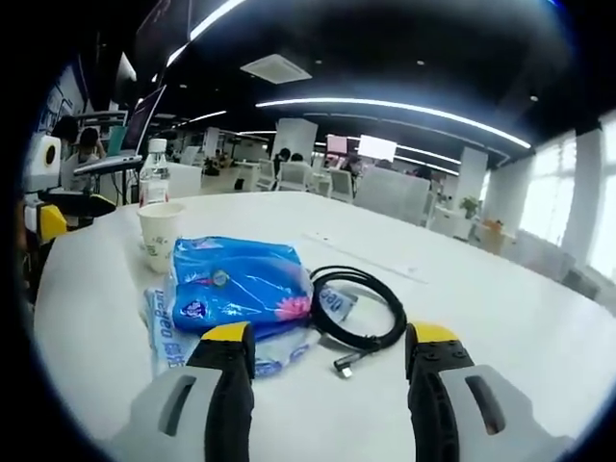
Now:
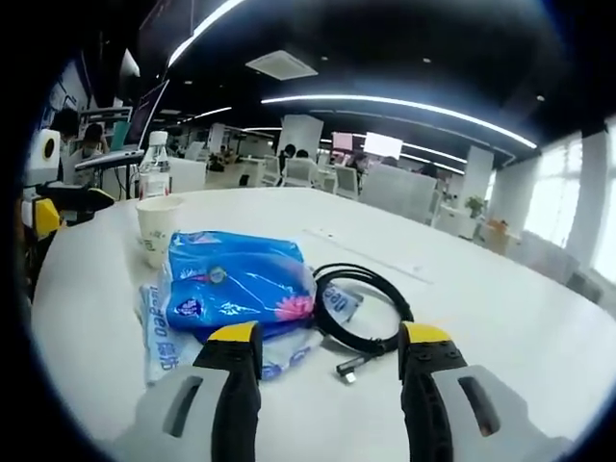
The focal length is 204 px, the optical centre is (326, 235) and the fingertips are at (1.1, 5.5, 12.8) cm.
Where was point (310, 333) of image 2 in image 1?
[308, 332]
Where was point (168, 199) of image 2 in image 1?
[169, 206]
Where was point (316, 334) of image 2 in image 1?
[313, 332]
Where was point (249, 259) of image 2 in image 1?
[250, 263]
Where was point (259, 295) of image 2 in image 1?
[259, 296]
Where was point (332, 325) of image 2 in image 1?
[329, 324]
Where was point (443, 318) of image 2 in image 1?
[439, 317]
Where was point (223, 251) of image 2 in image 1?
[225, 256]
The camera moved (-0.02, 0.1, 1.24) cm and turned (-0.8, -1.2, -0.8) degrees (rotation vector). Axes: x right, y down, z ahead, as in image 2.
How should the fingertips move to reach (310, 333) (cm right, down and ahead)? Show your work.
In image 1: (308, 332)
Lens distortion: small
Corrected for the turn = (308, 332) rotated by (0.8, 1.2, 0.8) degrees = (311, 328)
Shift in y = 328 - 333 = -5 px, too small to triangulate
Estimated depth ≈ 17.2 cm
Right of the camera ≈ -1.5 cm
Down from the camera ≈ 9.0 cm
Offset = (right, down, depth) - fingertips = (-1.5, 9.0, 17.2) - (1.1, 5.5, 12.8) = (-2.6, 3.5, 4.4) cm
Between the fingers? no
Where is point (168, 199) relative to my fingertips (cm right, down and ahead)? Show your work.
In image 1: (169, 206)
Lens distortion: too large to triangulate
Estimated depth ≈ 21.7 cm
Right of the camera ≈ -21.9 cm
Down from the camera ≈ -5.0 cm
Offset = (right, down, depth) - fingertips = (-21.9, -5.0, 21.7) - (1.1, 5.5, 12.8) = (-23.0, -10.5, 8.9) cm
Between the fingers? no
